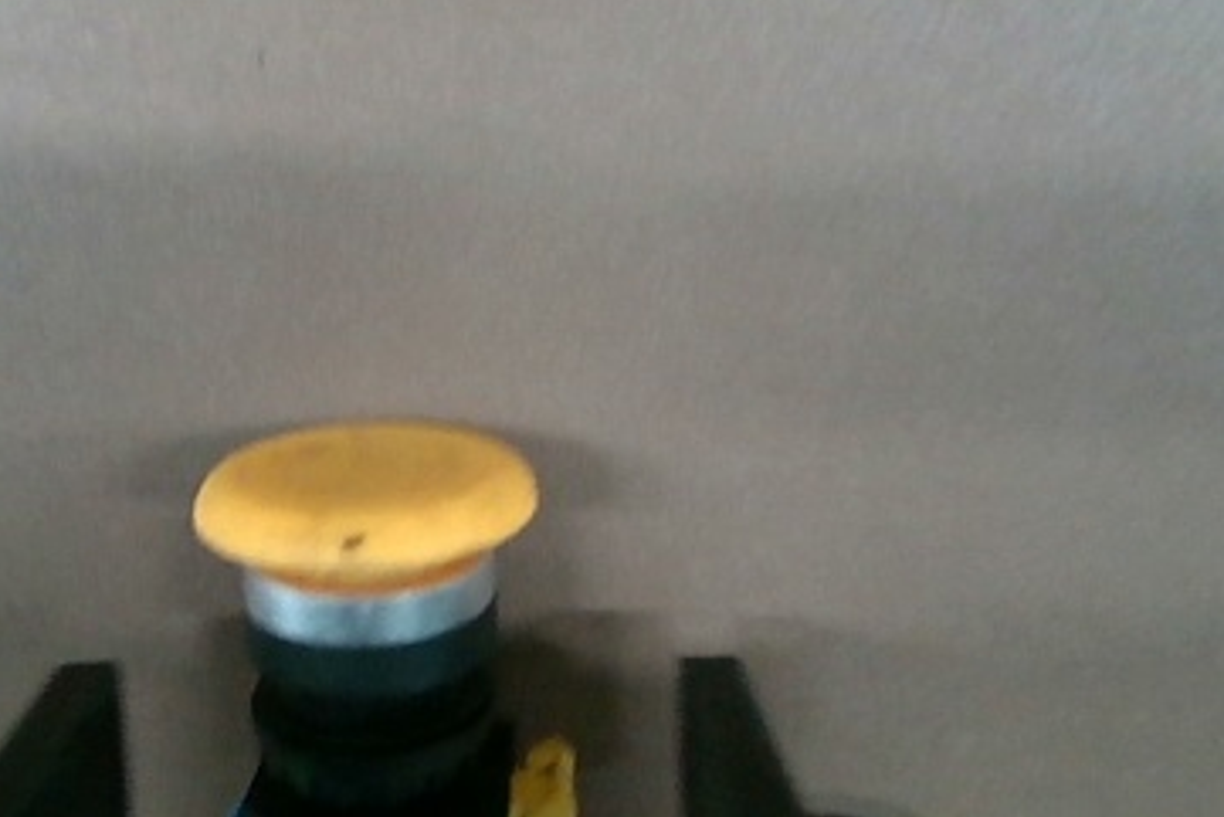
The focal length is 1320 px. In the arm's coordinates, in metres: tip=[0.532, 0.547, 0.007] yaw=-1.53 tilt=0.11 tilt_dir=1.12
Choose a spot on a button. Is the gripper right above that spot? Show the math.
Button: at (367, 669)
Where the gripper would land: (399, 706)
Error right in the image ≈ 0.000 m
Error up in the image ≈ 0.014 m
Image right, in the arm's axes = (cos(yaw), sin(yaw)) = (cos(-1.53), sin(-1.53)) = (0.041, -0.999)
Image up, in the arm's axes = (-sin(yaw), cos(yaw)) = (0.999, 0.041)
Move = error right × image right + error up × image up = 0.000 × (0.041, -0.999) + 0.014 × (0.999, 0.041) = (0.014, 0.001) m
Target = tip + move = (0.532, 0.547) + (0.014, 0.001) = (0.546, 0.548) m
Distance to move = √(0.014² + 0.001²) = 0.014 m
Lined up (within 0.02 m)? 0.014 < 0.02, so yes
